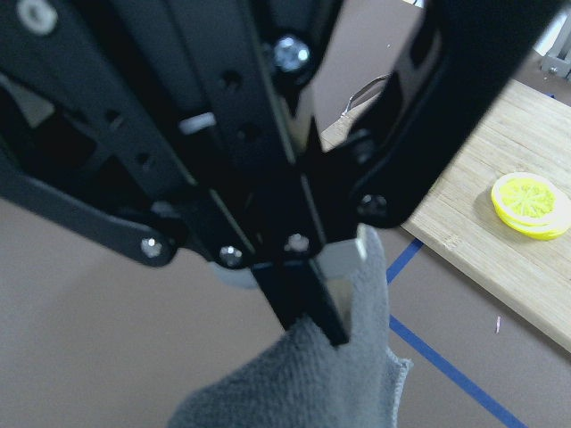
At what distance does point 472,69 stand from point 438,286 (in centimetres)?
34.1

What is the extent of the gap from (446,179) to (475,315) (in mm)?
138

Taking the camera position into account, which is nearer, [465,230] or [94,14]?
[94,14]

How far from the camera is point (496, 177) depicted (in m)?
0.416

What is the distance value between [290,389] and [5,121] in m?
0.097

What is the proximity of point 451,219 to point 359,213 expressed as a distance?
1.100 ft

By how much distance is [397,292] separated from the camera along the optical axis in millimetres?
378

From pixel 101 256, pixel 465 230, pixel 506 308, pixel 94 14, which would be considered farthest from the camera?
pixel 101 256

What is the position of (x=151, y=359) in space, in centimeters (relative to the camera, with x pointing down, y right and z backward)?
(13.1, -12.0, -36.7)

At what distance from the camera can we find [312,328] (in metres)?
0.127

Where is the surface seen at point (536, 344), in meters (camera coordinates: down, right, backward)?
(0.110, 0.207, -0.341)

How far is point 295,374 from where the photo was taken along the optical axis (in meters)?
0.120

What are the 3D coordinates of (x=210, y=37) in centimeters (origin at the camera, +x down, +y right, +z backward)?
(-2.9, -1.3, -6.9)

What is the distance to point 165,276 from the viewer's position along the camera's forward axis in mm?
410

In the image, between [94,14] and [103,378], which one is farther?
[103,378]

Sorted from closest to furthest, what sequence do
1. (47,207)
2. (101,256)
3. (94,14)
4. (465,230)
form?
1. (94,14)
2. (47,207)
3. (465,230)
4. (101,256)

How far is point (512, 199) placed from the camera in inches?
14.99

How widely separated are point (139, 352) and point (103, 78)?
349mm

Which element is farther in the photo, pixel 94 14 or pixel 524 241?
pixel 524 241

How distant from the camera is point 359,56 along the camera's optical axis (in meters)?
0.561

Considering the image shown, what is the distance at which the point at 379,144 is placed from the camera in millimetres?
87

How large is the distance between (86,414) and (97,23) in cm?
37.1

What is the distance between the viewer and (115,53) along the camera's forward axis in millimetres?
71
